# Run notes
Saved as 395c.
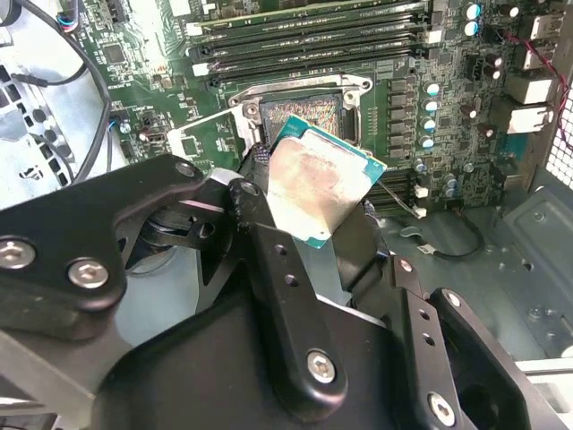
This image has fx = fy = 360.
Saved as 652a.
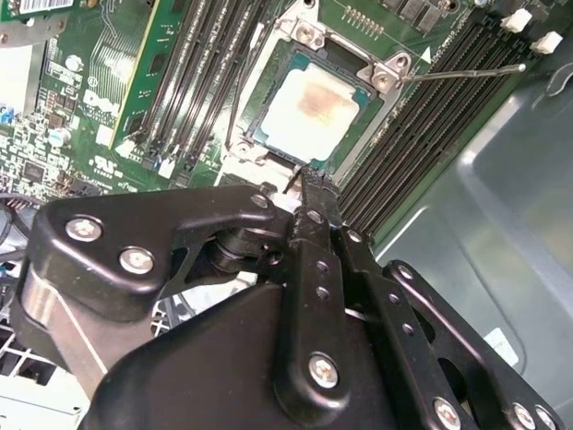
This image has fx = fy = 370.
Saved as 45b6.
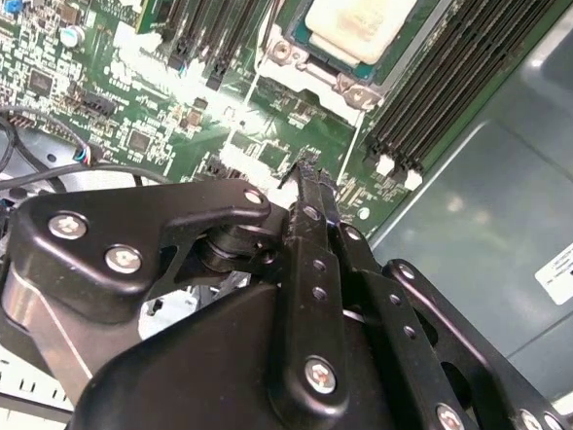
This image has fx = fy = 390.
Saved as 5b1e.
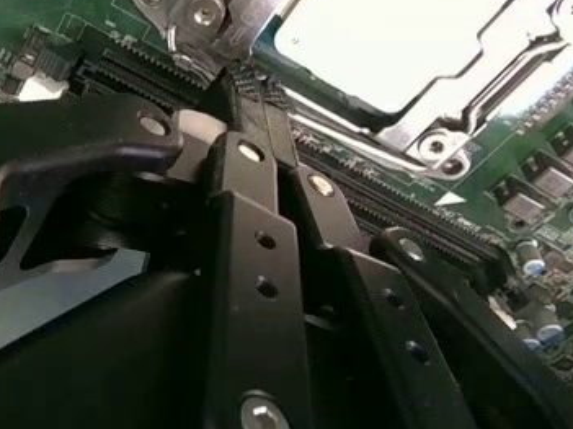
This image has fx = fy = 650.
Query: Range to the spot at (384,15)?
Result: 14.5 cm.
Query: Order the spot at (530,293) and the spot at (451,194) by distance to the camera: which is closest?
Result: The spot at (451,194).
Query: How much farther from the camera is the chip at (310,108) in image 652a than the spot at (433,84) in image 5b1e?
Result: 3.5 cm.
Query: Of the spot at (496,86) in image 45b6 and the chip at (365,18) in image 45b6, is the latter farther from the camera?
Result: No.
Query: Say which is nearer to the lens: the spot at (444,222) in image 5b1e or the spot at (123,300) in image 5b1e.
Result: The spot at (123,300) in image 5b1e.
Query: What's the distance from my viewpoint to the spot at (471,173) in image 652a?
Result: 20.6 cm.
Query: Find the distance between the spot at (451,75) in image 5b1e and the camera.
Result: 15.8 cm.
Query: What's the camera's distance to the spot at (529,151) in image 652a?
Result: 17.8 cm.
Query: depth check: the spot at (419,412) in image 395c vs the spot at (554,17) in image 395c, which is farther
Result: The spot at (554,17) in image 395c.
